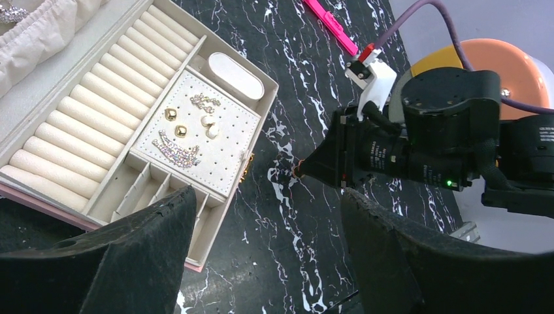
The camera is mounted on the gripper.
The separation between the fingertips and the gold stud at [181, 129] measures six inches.
